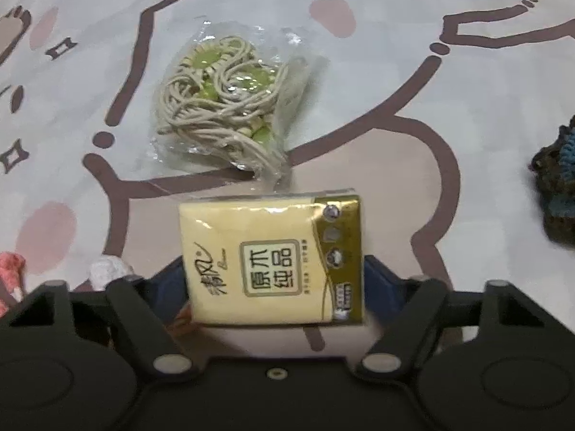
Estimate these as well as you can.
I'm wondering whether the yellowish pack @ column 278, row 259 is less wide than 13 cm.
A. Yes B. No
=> A.
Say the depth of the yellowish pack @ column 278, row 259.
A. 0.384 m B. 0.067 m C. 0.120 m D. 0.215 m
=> C.
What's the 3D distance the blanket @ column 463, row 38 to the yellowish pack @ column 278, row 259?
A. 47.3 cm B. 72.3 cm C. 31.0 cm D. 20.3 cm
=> D.
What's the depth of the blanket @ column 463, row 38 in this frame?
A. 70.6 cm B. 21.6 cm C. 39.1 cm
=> B.
